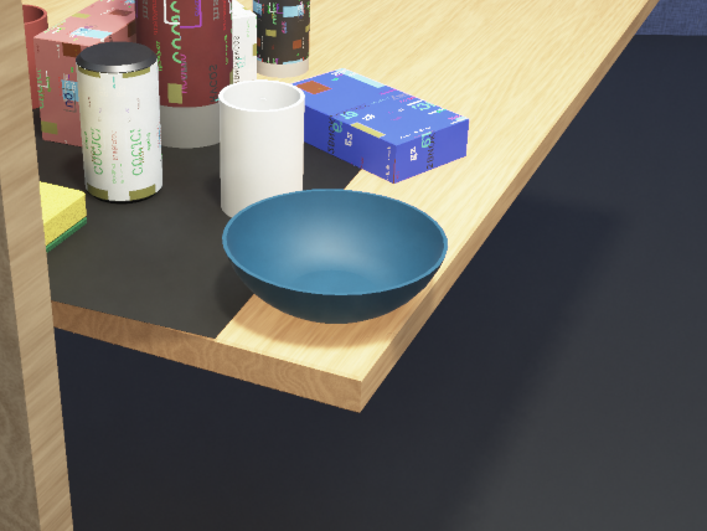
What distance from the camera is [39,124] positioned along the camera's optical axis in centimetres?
119.3

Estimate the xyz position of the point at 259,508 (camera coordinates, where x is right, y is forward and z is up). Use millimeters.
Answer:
(-136, 1807, -352)

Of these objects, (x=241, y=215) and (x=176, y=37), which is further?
(x=176, y=37)

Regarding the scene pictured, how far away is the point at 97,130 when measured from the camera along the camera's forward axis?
101.8 centimetres

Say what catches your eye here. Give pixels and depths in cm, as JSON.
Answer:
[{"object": "bowl", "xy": [334, 253], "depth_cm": 97.0}, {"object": "can", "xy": [119, 122], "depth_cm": 101.2}, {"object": "bottle", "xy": [282, 9], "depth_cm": 128.7}, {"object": "box", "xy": [380, 125], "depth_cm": 112.1}]

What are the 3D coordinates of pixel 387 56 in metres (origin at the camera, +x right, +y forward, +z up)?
(0.037, 1.392, 0.230)

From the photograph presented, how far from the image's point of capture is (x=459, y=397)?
207.2 centimetres

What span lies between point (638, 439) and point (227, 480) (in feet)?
2.136

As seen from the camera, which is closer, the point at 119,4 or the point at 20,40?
the point at 20,40

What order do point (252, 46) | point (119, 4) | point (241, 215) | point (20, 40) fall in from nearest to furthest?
point (20, 40) < point (241, 215) < point (119, 4) < point (252, 46)

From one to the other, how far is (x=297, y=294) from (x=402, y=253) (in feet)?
0.448

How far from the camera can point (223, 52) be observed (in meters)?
1.135

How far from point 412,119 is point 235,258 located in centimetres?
29.8

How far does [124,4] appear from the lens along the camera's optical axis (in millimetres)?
1202

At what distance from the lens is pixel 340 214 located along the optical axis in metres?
0.977

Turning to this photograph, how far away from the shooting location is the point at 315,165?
113.3cm

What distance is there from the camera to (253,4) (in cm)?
130.4

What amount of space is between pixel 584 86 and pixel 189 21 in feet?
1.506
